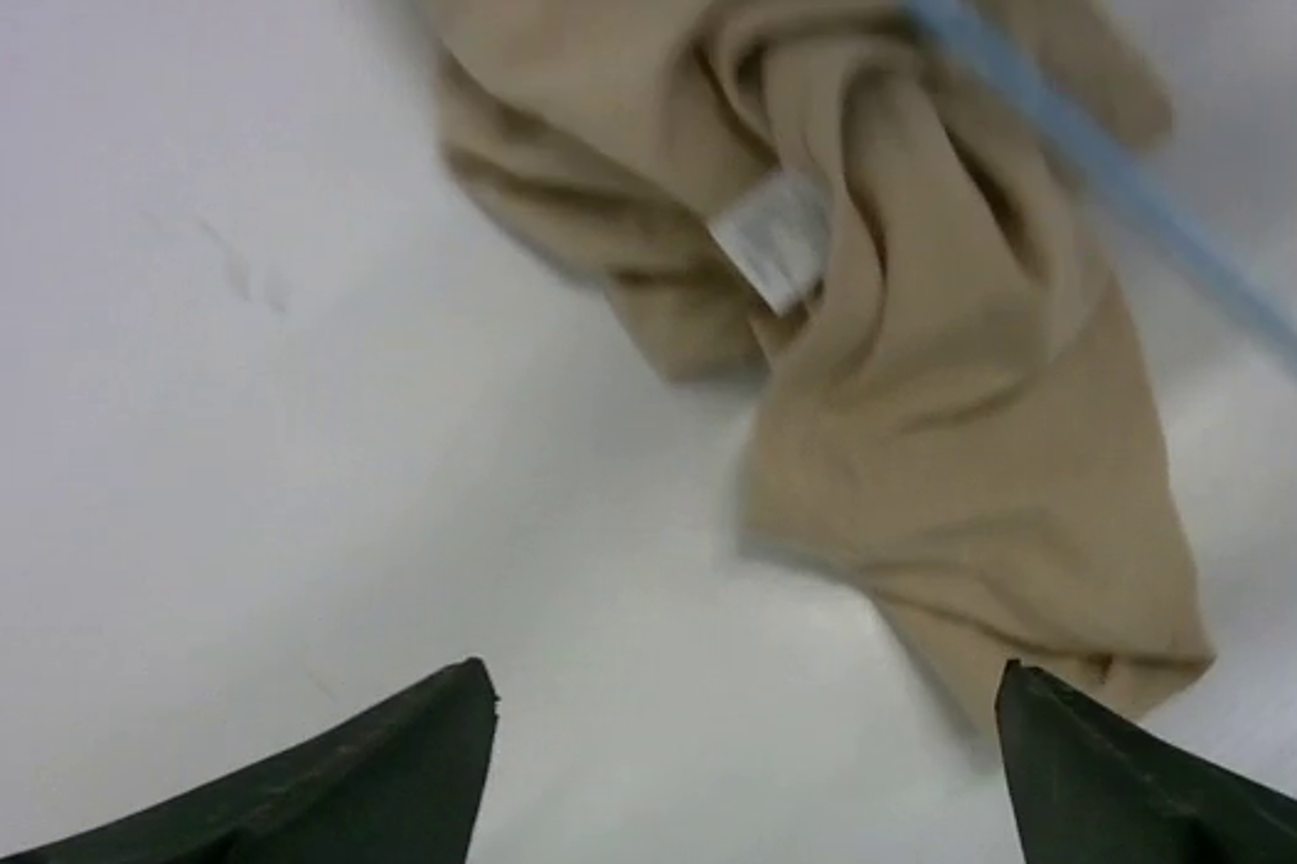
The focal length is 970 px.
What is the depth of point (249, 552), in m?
0.336
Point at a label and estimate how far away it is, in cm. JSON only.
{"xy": [774, 232], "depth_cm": 28.7}
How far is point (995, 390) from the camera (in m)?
0.302
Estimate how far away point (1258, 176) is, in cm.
35.4
